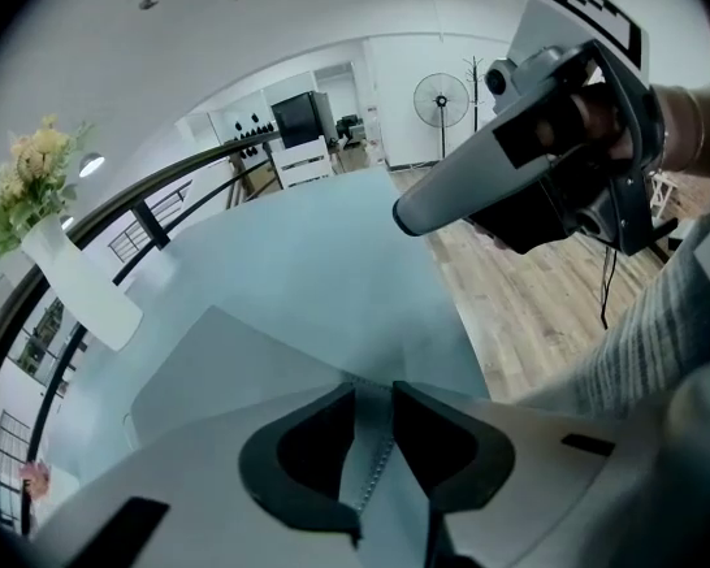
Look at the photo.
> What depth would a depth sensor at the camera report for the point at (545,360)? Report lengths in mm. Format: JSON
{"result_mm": 642}
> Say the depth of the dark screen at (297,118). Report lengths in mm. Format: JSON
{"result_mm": 1278}
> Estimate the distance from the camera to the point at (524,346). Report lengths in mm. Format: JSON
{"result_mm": 725}
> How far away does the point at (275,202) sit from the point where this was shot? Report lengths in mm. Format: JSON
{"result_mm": 476}
